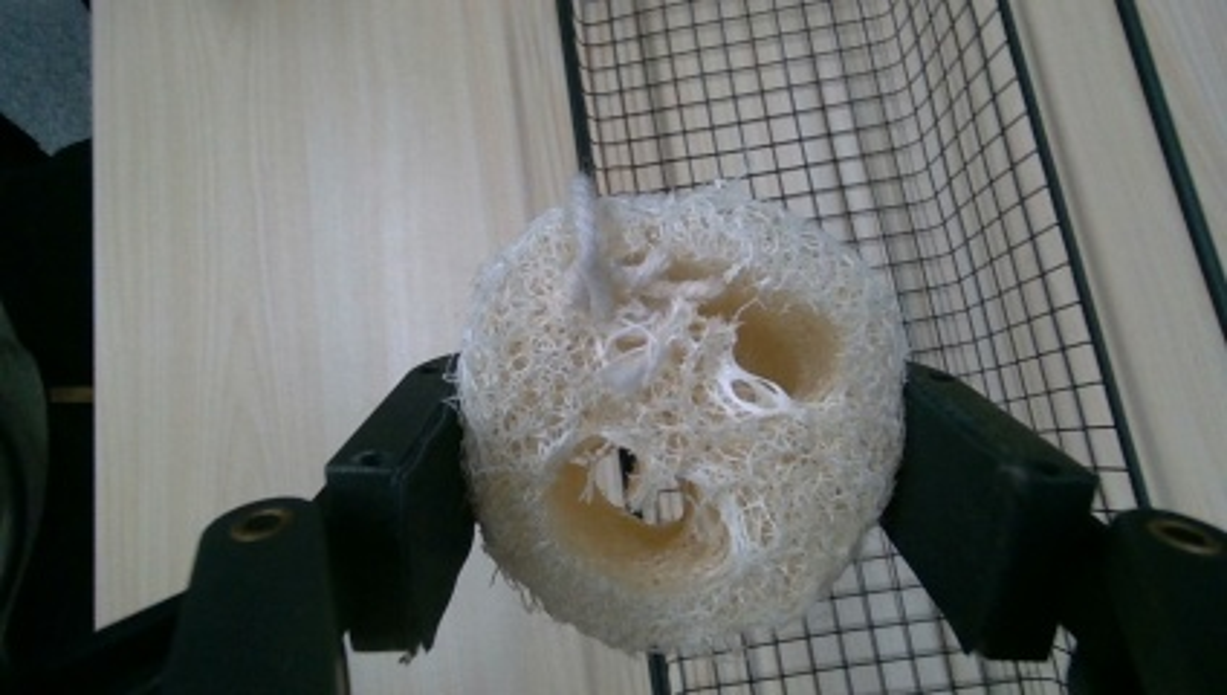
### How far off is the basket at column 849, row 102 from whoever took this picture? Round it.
About 28 centimetres.

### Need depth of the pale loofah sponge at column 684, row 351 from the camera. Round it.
Roughly 8 centimetres from the viewpoint.

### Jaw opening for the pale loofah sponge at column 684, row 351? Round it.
The pale loofah sponge at column 684, row 351: about 6 centimetres.

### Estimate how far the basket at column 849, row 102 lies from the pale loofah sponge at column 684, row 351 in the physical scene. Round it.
About 25 centimetres, straight-line.

